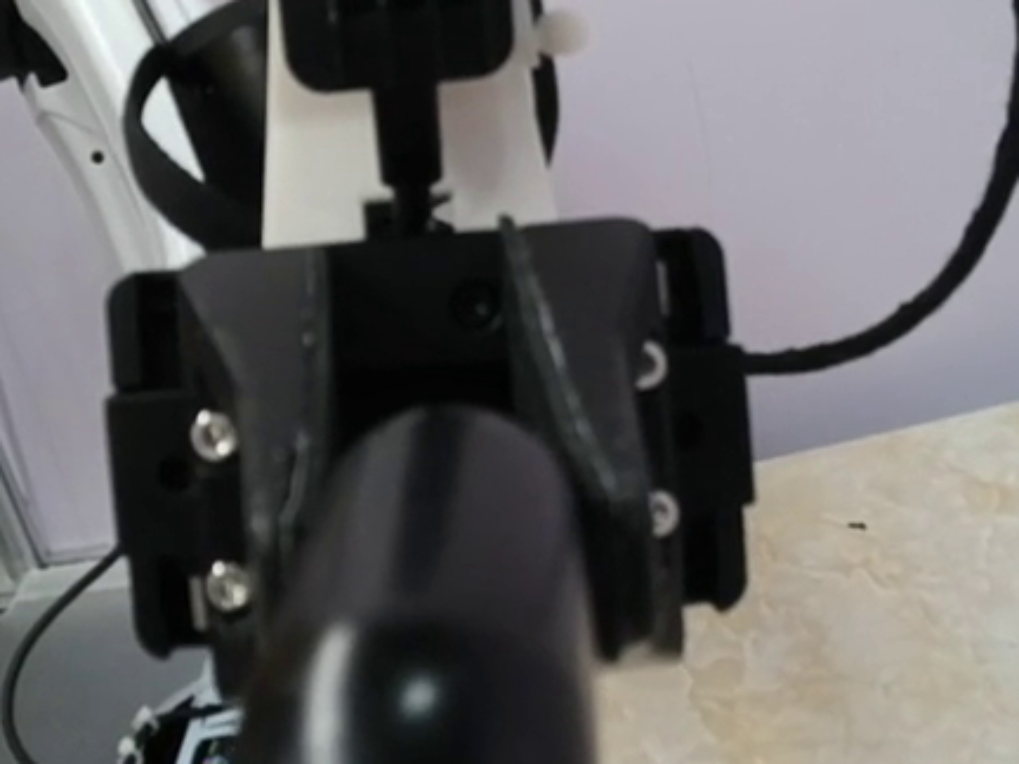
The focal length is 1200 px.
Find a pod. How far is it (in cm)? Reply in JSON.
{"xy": [423, 630], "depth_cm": 6.9}
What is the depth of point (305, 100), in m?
0.20
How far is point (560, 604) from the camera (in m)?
0.08
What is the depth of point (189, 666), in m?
0.64
